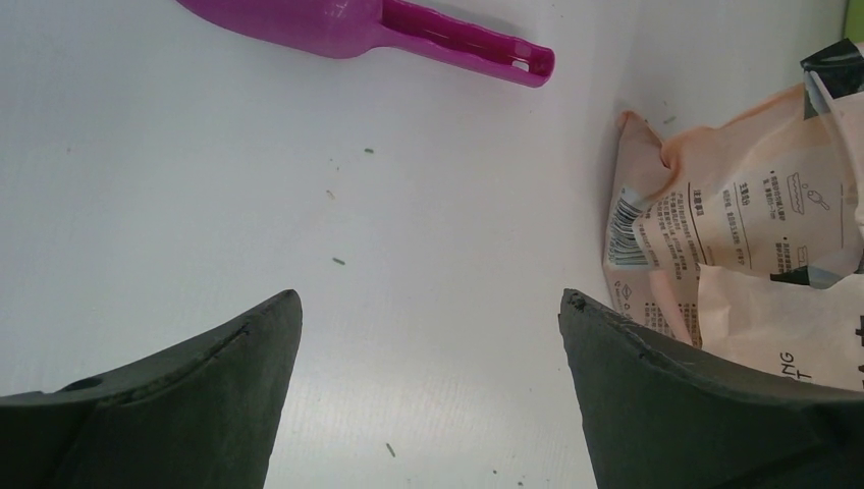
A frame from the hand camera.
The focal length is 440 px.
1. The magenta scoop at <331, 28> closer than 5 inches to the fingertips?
No.
